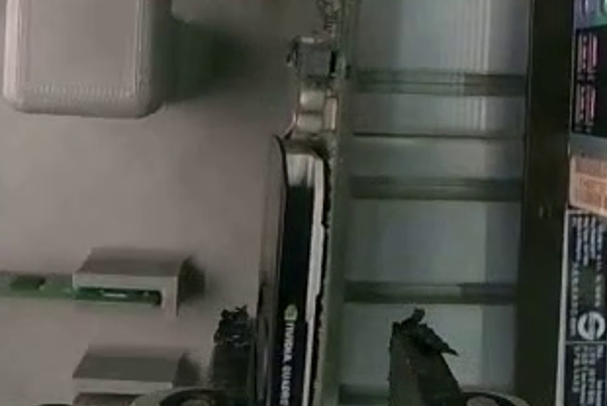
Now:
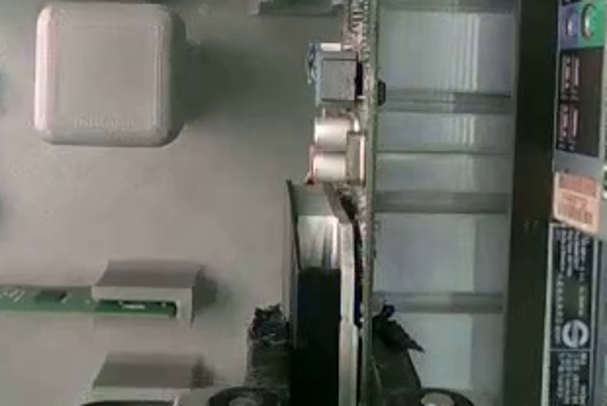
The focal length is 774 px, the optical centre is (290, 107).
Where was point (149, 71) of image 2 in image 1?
[136, 32]
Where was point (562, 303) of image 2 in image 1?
[578, 293]
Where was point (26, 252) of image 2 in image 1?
[12, 239]
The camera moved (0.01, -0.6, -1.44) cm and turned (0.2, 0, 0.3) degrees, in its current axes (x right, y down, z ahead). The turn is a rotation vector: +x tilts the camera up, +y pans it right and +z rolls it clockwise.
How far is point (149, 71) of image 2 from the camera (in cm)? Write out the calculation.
In image 1: (136, 32)
Lens distortion: small
With the camera's turn undone = (136, 32) rotated by (-0.2, 0, -0.3) degrees = (136, 36)
Shift in y = 36 - 71 = -35 px
Pixels from centre = 36 - 107 = -71 px
Depth = (focal length * move down - pixels from centre * move ahead) / shift = (774 * (-0.6) - (-71) * (-1.44)) / (-35) = (-464.4 - 102.24) / (-35) = -566.64 / (-35) = 16.2 cm
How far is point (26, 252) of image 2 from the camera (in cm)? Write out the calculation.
In image 1: (12, 239)
Lens distortion: small
With the camera's turn undone = (12, 239) rotated by (-0.2, 0, -0.3) degrees = (13, 243)
Shift in x = 13 - 26 = -13 px
Pixels from centre = 13 - 290 = -277 px
Depth = (focal length * move right - pixels from centre * move ahead) / shift = (774 * 0.01 - (-277) * (-1.44)) / (-13) = (7.74 - 398.88) / (-13) = -391.14 / (-13) = 30.1 cm
